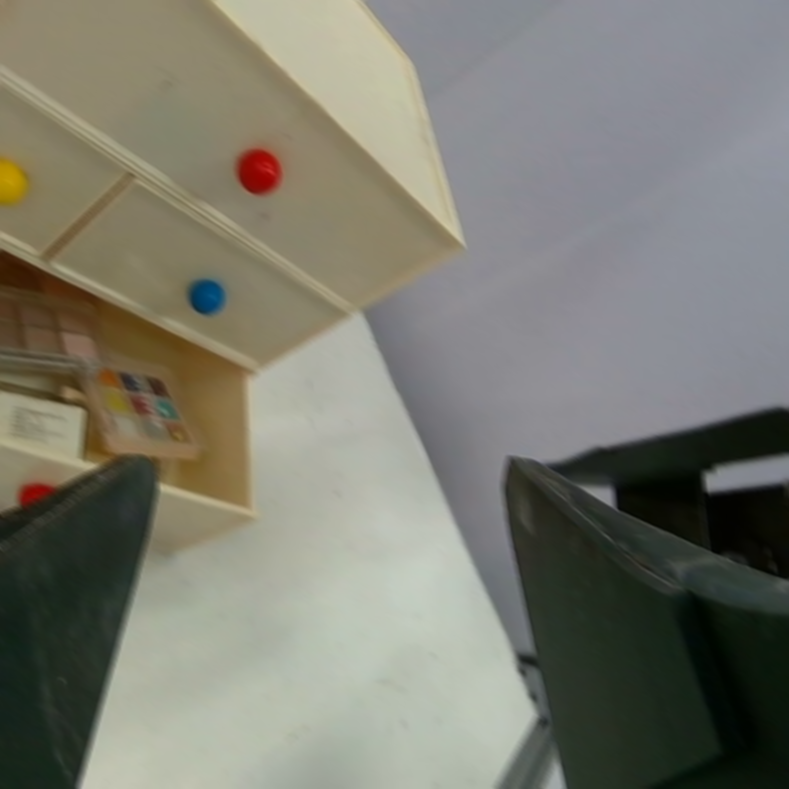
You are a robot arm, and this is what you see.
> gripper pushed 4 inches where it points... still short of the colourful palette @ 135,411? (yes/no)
yes
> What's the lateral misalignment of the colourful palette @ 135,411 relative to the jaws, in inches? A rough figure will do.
left by 5 inches
